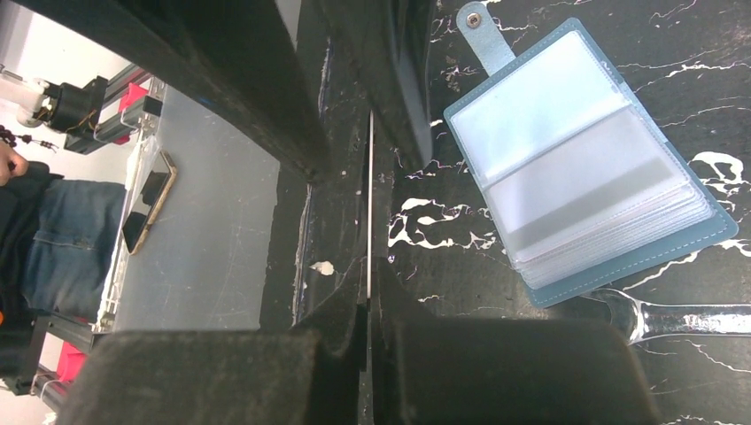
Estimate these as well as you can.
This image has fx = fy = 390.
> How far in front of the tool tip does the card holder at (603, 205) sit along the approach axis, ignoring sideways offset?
51 millimetres
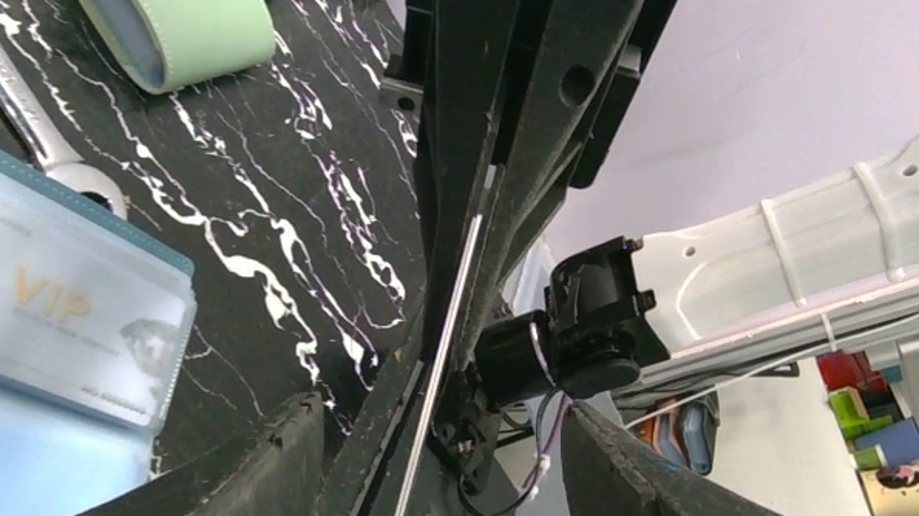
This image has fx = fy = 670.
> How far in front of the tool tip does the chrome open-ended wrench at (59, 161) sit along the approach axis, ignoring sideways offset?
139 millimetres
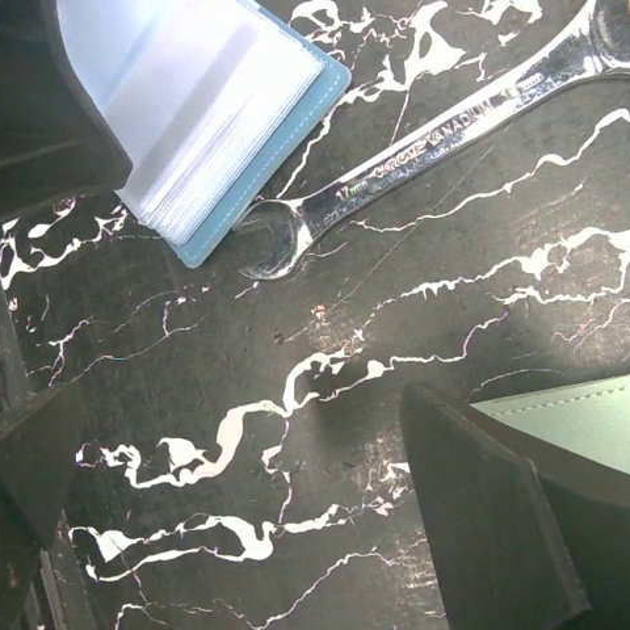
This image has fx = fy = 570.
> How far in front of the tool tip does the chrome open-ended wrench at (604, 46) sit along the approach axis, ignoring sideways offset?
112 millimetres
